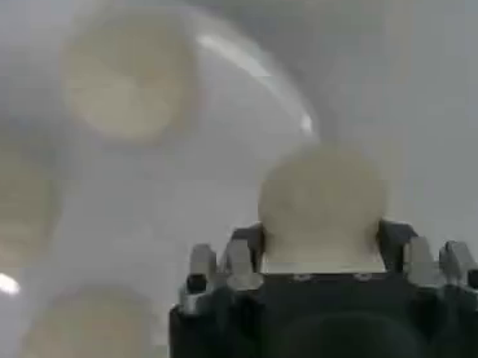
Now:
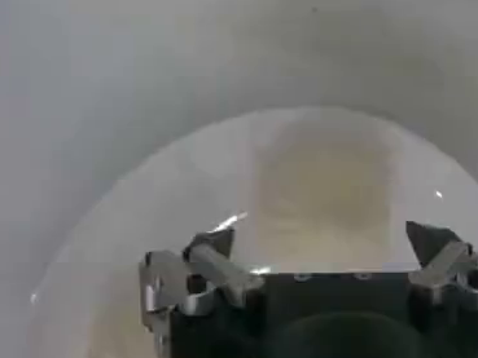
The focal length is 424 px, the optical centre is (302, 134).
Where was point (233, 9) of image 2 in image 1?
out of view
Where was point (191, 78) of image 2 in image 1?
out of view
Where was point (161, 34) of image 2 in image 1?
out of view
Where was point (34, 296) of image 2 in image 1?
out of view
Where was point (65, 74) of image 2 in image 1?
out of view
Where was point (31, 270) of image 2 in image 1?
out of view
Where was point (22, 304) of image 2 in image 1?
out of view
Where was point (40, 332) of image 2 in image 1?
out of view
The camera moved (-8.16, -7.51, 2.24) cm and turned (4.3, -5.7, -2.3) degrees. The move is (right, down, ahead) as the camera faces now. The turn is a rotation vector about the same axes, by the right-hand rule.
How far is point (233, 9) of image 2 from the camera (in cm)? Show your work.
Match in image 1: out of view, so can't triangulate
Depth: about 26.3 cm
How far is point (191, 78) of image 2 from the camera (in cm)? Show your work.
Match in image 1: out of view, so can't triangulate
Depth: about 25.4 cm
